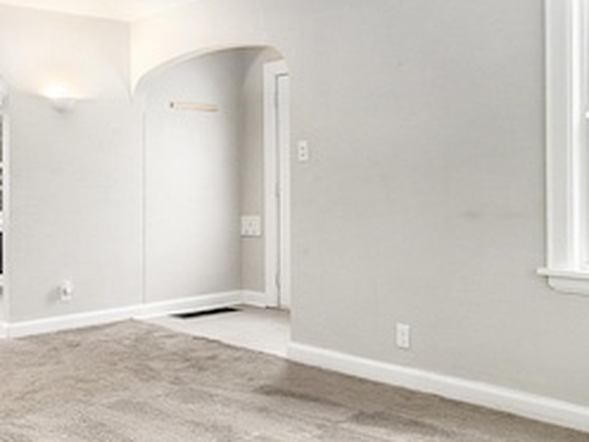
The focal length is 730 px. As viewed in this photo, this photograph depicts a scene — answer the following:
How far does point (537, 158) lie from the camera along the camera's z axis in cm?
384

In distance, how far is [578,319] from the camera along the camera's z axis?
3756 millimetres

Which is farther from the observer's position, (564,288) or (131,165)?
(131,165)

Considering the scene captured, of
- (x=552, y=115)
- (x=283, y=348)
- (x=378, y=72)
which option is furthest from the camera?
(x=283, y=348)

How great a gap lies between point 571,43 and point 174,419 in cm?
269

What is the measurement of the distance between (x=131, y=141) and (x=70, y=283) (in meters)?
1.35

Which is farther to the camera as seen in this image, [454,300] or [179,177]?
[179,177]

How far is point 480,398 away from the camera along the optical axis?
411cm

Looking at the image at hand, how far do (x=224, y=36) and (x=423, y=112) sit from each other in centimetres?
185

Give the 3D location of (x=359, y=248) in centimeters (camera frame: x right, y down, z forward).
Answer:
(38, 16, 463)

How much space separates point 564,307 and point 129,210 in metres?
3.74

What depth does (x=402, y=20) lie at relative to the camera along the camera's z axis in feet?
14.2

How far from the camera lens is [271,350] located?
5.32 meters

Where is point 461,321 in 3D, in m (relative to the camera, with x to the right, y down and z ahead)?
(0.88, 0.54, 4.17)

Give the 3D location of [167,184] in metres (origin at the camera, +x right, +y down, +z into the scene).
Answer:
(-1.19, -0.34, 6.64)

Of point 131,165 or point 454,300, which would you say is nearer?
point 454,300

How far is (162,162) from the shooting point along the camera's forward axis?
659cm

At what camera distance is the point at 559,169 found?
377 cm

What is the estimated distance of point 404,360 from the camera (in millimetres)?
4446

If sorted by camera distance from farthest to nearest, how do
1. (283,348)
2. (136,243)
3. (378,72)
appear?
(136,243)
(283,348)
(378,72)

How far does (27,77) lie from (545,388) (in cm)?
421

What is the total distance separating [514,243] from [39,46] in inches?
152

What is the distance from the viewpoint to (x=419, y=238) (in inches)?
171
